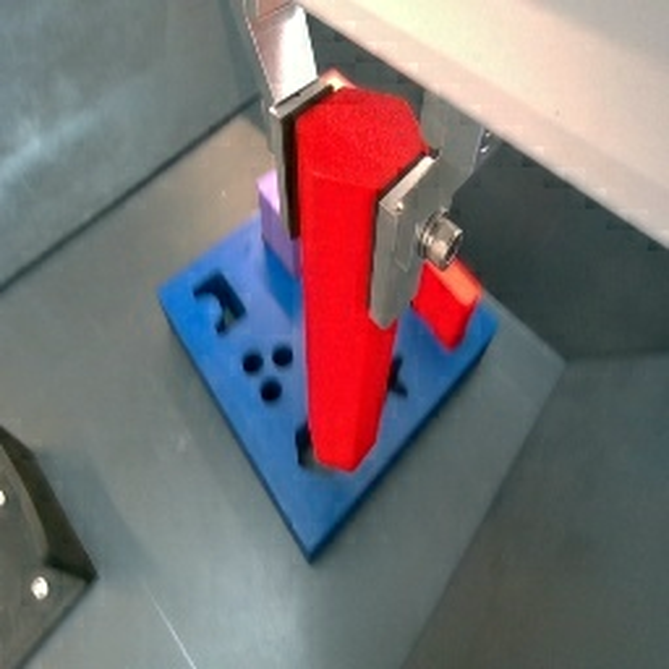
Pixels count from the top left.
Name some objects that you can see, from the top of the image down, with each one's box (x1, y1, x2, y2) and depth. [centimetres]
- orange-red block: [295, 86, 426, 470], 12.2 cm
- purple block: [256, 170, 301, 280], 38.4 cm
- blue board with holes: [159, 217, 497, 559], 40.5 cm
- orange-red block: [413, 261, 483, 348], 34.0 cm
- black plastic part: [0, 429, 97, 669], 32.5 cm

